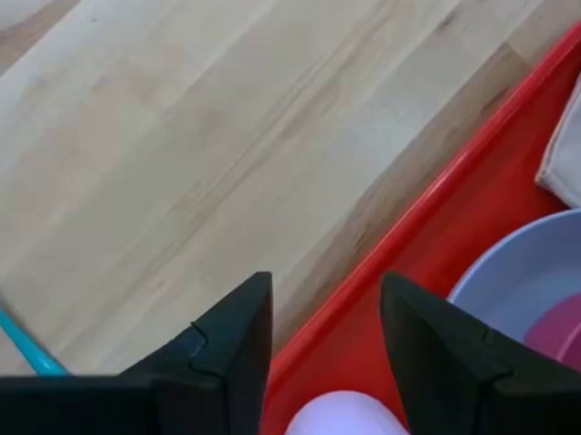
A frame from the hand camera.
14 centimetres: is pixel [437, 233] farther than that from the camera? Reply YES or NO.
YES
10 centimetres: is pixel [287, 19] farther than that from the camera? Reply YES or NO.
YES
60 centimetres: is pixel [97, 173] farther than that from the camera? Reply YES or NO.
NO
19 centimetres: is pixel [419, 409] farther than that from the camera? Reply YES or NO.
NO
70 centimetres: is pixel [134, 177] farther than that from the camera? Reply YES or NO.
NO
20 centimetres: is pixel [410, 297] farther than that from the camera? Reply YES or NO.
NO
